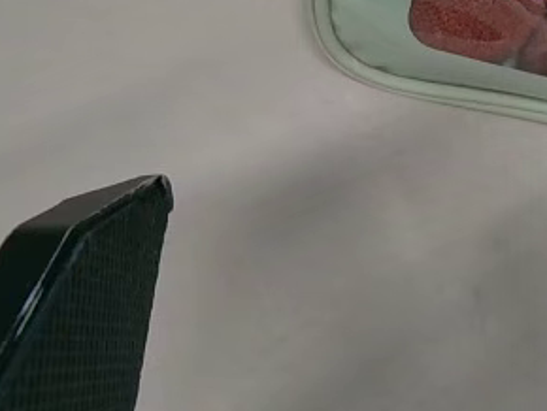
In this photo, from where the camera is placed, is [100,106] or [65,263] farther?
[100,106]

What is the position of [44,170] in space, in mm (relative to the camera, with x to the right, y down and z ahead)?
(-54, -9, 186)

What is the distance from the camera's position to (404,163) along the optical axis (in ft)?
0.640

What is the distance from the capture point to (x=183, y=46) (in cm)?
20.6

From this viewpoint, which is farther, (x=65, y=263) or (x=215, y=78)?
(x=215, y=78)

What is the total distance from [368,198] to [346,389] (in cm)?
4.9

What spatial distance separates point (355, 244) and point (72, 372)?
115mm

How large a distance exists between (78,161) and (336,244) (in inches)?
2.60

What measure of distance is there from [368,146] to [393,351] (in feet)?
0.184

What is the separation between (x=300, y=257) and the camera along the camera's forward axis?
0.587 feet

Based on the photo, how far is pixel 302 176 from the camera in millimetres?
191

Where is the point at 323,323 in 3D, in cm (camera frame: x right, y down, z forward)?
(1.2, 2.6, 17.0)

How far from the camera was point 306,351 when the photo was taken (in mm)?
166

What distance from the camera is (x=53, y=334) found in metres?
0.071

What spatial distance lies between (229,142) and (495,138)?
0.072 metres

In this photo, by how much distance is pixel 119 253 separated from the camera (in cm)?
8.7

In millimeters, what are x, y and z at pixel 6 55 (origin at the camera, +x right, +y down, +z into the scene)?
(-69, -40, 201)

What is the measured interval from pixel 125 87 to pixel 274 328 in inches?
3.02

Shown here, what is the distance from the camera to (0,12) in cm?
20.6

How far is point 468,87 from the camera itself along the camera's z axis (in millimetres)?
206
